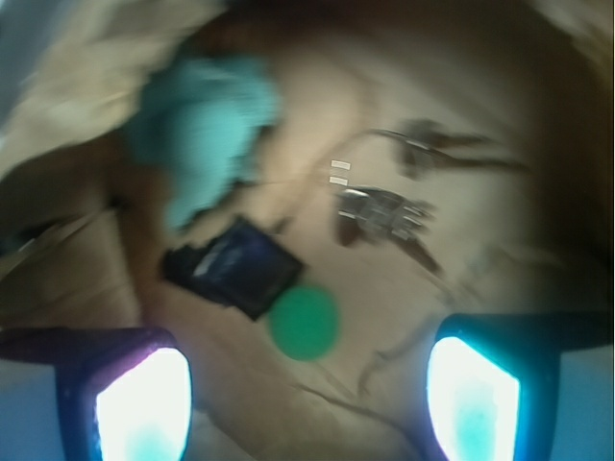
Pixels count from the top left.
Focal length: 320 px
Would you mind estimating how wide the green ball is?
Around 41 mm.
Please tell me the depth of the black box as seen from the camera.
Around 167 mm.
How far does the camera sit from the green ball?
Around 172 mm.
